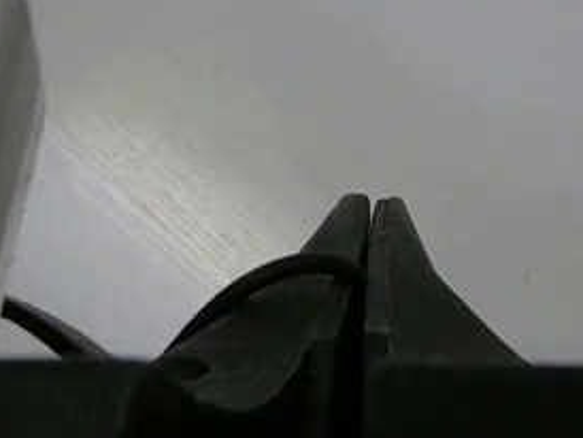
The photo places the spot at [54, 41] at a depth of 17 inches.
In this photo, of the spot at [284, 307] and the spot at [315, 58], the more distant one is the spot at [315, 58].
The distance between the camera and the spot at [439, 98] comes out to 16 inches.
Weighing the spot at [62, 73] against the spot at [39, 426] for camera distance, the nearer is the spot at [39, 426].
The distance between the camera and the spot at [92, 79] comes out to 17 inches.
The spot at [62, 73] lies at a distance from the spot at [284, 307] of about 14 inches.
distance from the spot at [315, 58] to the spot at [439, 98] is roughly 3 inches
